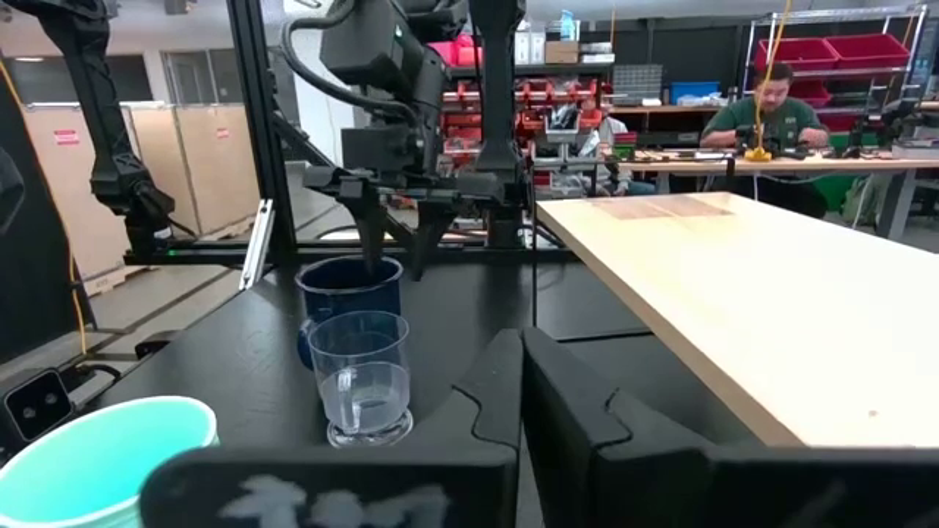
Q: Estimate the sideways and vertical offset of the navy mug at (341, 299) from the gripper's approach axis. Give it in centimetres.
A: Left: 11.3 cm and down: 9.7 cm.
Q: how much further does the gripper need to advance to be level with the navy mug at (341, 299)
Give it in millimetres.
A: 236 mm.
